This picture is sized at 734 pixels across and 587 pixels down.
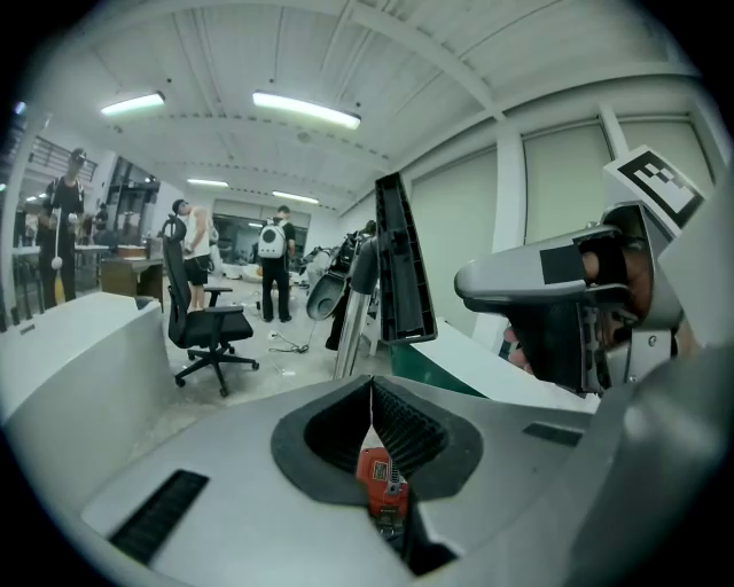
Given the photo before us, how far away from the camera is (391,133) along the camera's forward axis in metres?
1.913

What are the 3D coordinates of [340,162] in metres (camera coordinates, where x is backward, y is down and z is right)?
(-2.847, -2.438, -0.565)

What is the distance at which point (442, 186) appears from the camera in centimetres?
203.8

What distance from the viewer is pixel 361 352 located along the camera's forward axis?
197.3 centimetres

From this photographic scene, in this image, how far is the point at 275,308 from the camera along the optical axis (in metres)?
2.804

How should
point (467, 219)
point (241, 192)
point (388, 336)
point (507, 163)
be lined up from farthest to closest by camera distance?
point (241, 192), point (467, 219), point (507, 163), point (388, 336)

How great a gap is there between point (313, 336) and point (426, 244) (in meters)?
1.922

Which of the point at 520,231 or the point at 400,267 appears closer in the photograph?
the point at 400,267

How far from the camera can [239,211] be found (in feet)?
13.909

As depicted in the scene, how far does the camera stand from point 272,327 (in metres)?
2.120

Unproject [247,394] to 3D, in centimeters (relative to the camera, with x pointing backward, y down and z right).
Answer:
(-95.3, 73.6, -85.5)

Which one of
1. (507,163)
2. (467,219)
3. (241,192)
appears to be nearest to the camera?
(507,163)

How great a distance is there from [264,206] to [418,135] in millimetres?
4665

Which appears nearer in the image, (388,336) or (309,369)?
(388,336)

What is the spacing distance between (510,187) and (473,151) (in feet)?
3.034

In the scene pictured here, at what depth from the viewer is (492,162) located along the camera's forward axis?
1.374 m

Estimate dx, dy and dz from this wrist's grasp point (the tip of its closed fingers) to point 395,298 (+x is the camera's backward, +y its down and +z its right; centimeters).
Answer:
(-4.9, -4.5, 1.5)

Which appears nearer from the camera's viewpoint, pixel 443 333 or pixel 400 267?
pixel 400 267

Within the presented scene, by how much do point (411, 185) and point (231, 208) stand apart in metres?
5.154

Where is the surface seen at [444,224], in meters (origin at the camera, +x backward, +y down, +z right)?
(-1.984, -0.819, 0.928)

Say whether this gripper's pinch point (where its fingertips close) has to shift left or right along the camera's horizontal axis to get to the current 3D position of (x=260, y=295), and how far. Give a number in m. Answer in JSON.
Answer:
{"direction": "left", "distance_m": 2.394}

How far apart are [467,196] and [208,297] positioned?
13.403 ft

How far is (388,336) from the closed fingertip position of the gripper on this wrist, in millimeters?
39

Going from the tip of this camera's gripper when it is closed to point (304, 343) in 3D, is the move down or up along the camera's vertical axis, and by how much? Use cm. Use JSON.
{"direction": "down", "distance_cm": 57.4}

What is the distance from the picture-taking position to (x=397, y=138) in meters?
1.993

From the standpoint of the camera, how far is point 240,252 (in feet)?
14.750

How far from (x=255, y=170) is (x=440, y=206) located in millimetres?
4178
